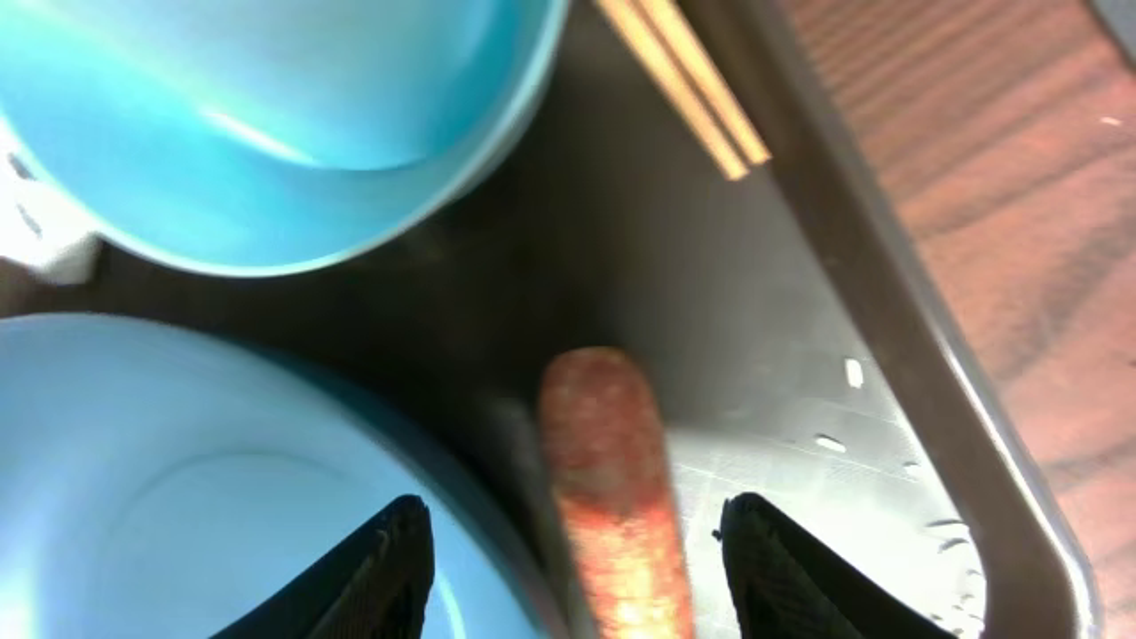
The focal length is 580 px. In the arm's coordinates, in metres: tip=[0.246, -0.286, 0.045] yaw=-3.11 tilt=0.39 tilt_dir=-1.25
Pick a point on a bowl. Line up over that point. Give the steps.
Bowl: pixel (190, 187)
Going straight down, the gripper lands at: (581, 475)
Error right in the image ≈ -0.082 m
Error up in the image ≈ 0.059 m
Image right, in the arm's axes = (cos(yaw), sin(yaw)) = (cos(-3.11), sin(-3.11)) = (-1.000, -0.032)
Image up, in the arm's axes = (-sin(yaw), cos(yaw)) = (0.032, -1.000)
Move = error right × image right + error up × image up = -0.082 × (-1.000, -0.032) + 0.059 × (0.032, -1.000) = (0.084, -0.056) m
Target = tip + move = (0.246, -0.286) + (0.084, -0.056) = (0.330, -0.342) m
Distance to move = √(0.084² + (-0.056)²) = 0.101 m
Already lined up (within 0.02 m)? 0.101 ≥ 0.02, so no
